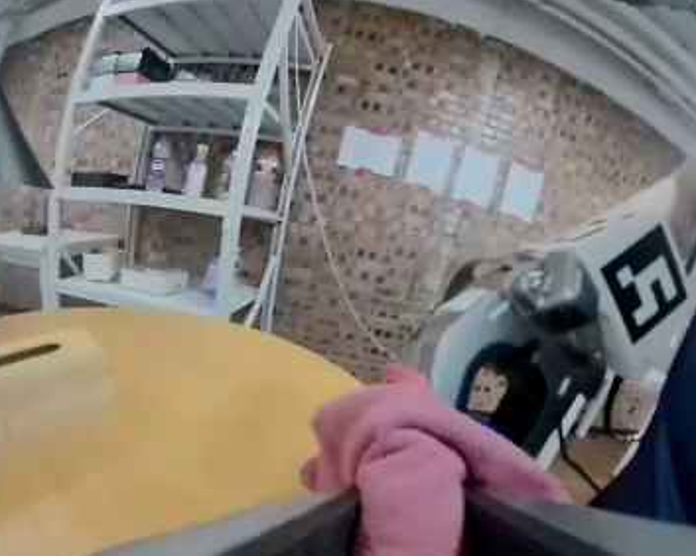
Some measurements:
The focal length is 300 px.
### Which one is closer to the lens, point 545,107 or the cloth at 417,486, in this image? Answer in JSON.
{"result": "cloth at 417,486"}

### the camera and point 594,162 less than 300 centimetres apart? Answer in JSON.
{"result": true}

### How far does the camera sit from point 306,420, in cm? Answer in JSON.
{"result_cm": 39.0}

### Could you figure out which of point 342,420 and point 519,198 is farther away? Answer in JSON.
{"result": "point 519,198"}

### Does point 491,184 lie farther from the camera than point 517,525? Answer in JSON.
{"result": true}

